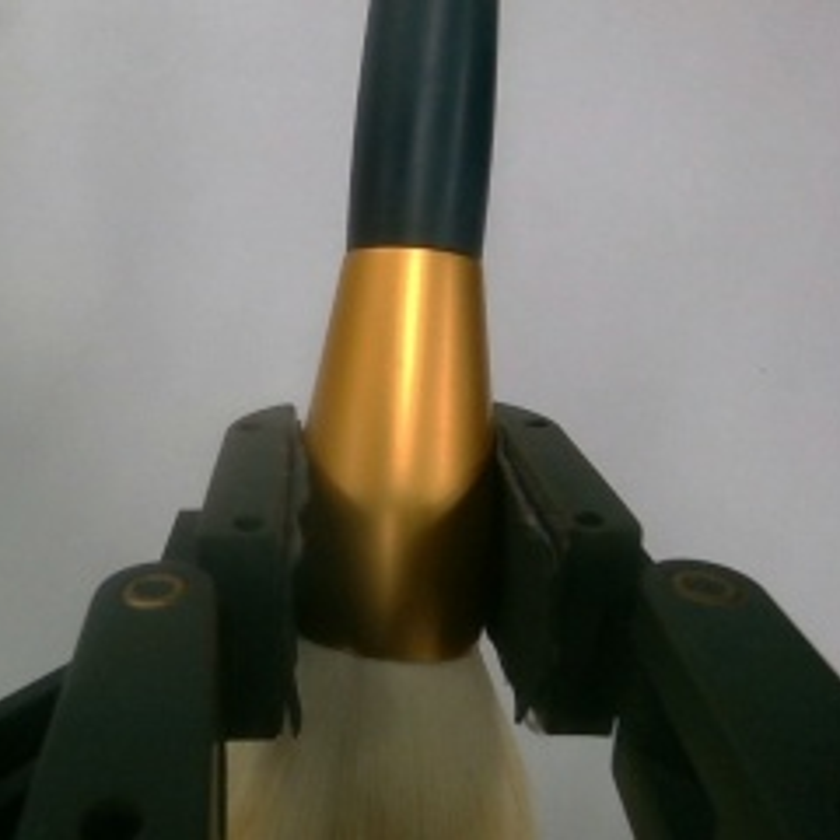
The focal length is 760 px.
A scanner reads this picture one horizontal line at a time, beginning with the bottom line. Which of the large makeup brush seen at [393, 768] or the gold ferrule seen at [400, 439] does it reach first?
the large makeup brush
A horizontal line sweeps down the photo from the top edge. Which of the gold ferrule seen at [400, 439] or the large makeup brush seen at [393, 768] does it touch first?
the gold ferrule
